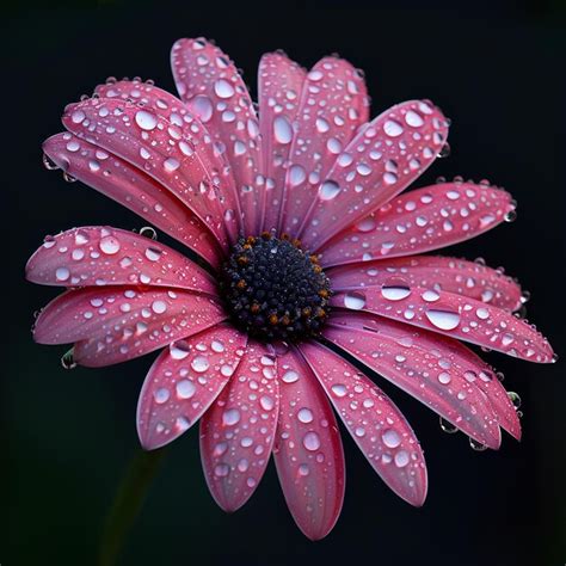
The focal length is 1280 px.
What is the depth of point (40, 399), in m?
0.175
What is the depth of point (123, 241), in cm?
12.7
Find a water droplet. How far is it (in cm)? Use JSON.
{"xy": [443, 319], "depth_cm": 14.1}
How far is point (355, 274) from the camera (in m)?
0.152
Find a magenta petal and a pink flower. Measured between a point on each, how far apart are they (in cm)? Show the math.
Magenta petal: pixel (450, 317), depth ~ 14.1 cm
Pink flower: pixel (281, 272), depth ~ 14.6 cm
Difference in the image plane ~ 1.9 cm
Depth difference = 14.6 - 14.1 = 0.5 cm
Straight-line distance = sqrt(difference in the image plane**2 + depth difference**2) = sqrt(1.9**2 + 0.5**2) = 2.0 cm
